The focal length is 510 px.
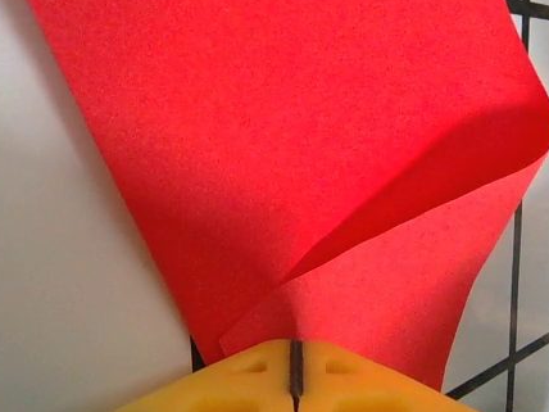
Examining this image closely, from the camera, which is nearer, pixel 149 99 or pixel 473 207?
pixel 149 99

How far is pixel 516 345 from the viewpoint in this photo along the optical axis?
0.494 feet

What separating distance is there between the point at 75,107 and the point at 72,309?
0.028 meters

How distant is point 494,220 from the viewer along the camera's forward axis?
0.128 m

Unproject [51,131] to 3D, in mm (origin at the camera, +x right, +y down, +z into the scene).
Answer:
(-30, -10, 68)

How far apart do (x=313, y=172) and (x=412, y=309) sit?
0.143 feet

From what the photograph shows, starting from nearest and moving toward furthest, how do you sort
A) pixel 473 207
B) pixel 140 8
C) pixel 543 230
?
1. pixel 140 8
2. pixel 473 207
3. pixel 543 230

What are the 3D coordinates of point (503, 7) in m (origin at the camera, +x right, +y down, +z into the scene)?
(0.056, -0.048, 0.119)

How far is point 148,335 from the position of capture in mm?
80

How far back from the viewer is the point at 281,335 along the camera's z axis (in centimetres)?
9.5

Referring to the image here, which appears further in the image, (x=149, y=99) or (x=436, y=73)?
(x=436, y=73)

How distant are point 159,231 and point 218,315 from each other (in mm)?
18

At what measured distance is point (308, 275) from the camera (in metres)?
0.097

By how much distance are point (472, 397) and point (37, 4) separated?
13.8 centimetres

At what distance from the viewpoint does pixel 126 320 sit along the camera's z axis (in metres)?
0.078

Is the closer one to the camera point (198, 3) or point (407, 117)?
point (198, 3)

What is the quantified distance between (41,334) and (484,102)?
0.348 ft

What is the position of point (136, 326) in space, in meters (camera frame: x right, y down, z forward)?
(-0.021, 0.018, 0.079)

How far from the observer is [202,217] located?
0.273 ft

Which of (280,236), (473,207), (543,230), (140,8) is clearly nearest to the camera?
(140,8)

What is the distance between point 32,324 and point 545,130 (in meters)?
0.129

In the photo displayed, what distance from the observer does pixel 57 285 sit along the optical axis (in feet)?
0.234

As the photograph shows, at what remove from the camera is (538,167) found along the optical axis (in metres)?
0.131
